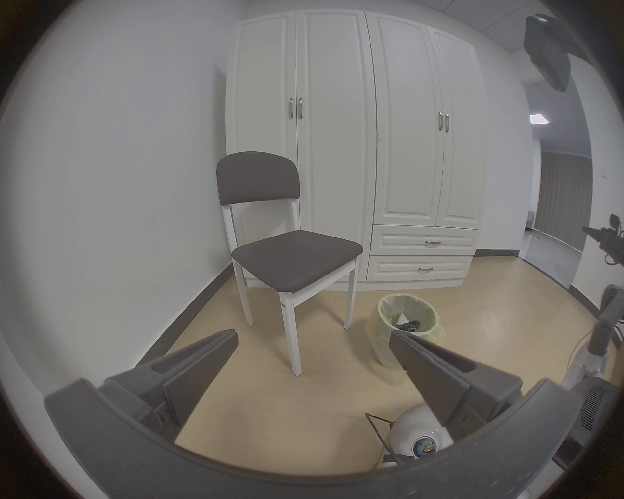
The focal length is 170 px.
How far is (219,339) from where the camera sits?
0.253ft

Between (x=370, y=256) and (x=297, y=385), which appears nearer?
(x=297, y=385)

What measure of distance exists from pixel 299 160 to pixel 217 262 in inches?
34.08

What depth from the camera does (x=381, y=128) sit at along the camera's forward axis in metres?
0.69

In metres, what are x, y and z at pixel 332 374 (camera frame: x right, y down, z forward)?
(0.082, 0.478, 0.557)

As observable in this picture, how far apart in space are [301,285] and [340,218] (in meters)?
0.58

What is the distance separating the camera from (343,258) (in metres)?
0.52

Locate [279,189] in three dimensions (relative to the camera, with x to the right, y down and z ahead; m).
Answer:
(-0.143, -0.268, 0.712)

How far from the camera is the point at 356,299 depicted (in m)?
1.00

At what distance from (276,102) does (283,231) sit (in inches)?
27.25

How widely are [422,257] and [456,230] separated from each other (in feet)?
0.92

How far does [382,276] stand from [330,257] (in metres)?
0.65

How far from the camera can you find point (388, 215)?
861 millimetres

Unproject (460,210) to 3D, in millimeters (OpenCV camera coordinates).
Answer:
(908, -241, 803)

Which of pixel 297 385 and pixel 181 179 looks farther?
pixel 181 179

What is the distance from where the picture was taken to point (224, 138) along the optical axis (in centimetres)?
104.9

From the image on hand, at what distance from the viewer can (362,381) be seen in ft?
1.70

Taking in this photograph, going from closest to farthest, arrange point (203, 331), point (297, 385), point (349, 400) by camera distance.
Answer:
point (349, 400) → point (297, 385) → point (203, 331)

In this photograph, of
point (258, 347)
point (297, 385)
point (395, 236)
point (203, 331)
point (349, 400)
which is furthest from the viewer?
point (395, 236)

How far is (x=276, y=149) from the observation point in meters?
0.77

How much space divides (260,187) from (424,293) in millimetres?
1166

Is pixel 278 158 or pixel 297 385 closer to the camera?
pixel 297 385

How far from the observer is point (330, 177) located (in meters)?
0.81
